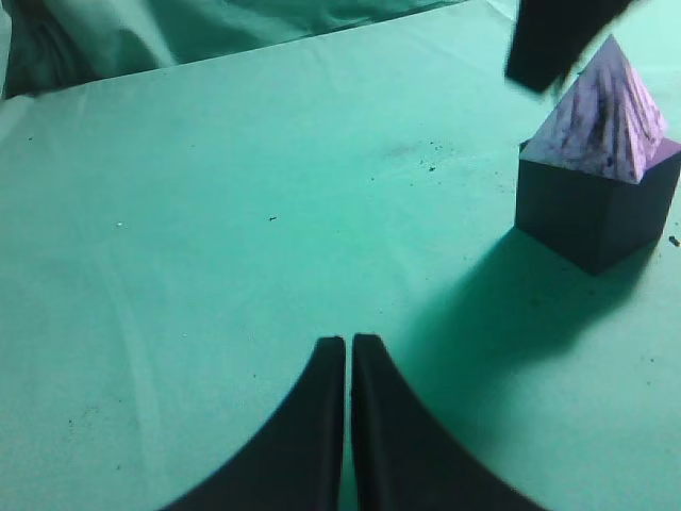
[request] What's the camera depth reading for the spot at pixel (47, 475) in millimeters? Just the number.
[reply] 213
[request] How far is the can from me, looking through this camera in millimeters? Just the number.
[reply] Can't see any can.
